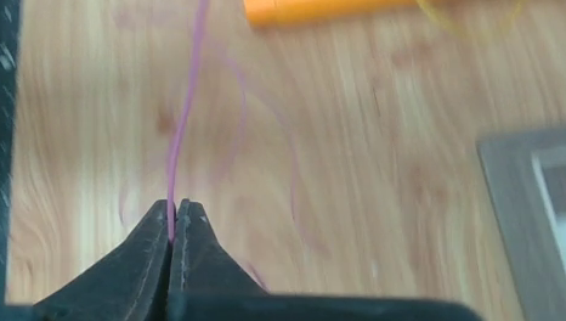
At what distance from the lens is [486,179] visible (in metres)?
0.302

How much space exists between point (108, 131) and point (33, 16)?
125 millimetres

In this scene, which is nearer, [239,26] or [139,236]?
[139,236]

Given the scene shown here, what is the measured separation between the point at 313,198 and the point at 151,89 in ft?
0.446

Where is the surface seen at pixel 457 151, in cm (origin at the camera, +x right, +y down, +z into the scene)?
(10.1, -0.6, 33.0)

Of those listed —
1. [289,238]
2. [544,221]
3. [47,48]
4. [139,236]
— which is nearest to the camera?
[139,236]

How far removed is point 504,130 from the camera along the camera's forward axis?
332 mm

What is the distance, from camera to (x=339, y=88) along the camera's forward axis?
1.139 ft

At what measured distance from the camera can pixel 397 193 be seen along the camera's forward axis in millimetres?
325

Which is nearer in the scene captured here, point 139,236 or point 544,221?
point 139,236

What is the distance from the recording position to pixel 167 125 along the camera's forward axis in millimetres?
349

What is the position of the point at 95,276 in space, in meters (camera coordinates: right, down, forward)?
(-0.032, 0.020, 0.086)

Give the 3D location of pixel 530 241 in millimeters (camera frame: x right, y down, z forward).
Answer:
(123, 41, 290)

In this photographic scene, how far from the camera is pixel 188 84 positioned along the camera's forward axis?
14.04 inches

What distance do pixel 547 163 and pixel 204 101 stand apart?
20.2 cm

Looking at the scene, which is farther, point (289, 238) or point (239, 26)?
point (239, 26)

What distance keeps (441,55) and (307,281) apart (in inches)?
6.49

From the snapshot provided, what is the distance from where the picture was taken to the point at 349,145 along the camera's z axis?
13.22 inches

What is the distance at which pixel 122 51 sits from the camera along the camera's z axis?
0.368m

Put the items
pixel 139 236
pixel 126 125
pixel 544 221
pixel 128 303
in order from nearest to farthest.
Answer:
1. pixel 128 303
2. pixel 139 236
3. pixel 544 221
4. pixel 126 125

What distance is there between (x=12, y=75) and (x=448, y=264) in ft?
1.103

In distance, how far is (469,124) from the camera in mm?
335

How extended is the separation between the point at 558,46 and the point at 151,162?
0.262 meters
